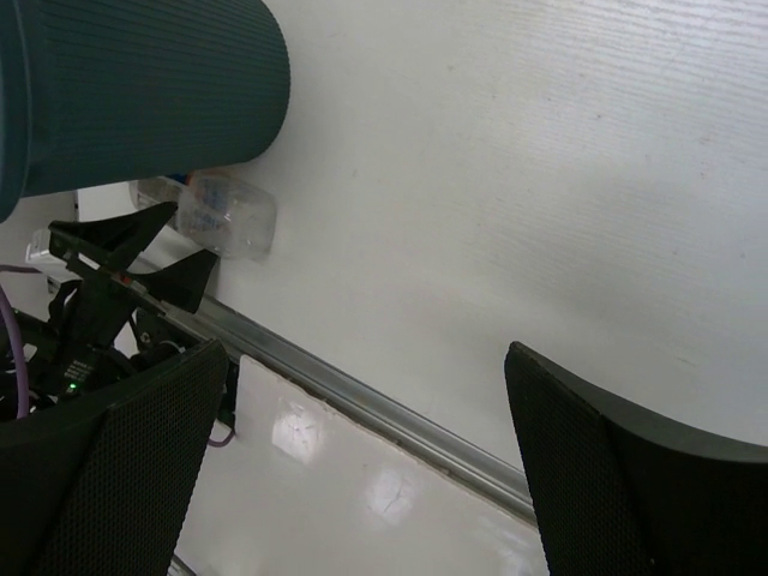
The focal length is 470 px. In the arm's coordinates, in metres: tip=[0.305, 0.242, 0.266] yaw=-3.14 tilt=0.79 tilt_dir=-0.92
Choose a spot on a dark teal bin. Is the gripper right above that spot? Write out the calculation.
Dark teal bin: at (121, 90)
Spot straight below the gripper: (548, 238)
Error right in the image ≈ -0.227 m
Error up in the image ≈ 0.096 m
Image right, in the arm's axes = (cos(yaw), sin(yaw)) = (cos(-3.14), sin(-3.14)) = (-1.000, -0.002)
Image up, in the arm's axes = (-sin(yaw), cos(yaw)) = (0.002, -1.000)
Move = error right × image right + error up × image up = -0.227 × (-1.000, -0.002) + 0.096 × (0.002, -1.000) = (0.227, -0.096) m
Target = tip + move = (0.305, 0.242) + (0.227, -0.096) = (0.532, 0.146) m
Distance to move = √(0.227² + (-0.096)²) = 0.246 m
Lined up (within 0.02 m)? 0.246 ≥ 0.02, so no
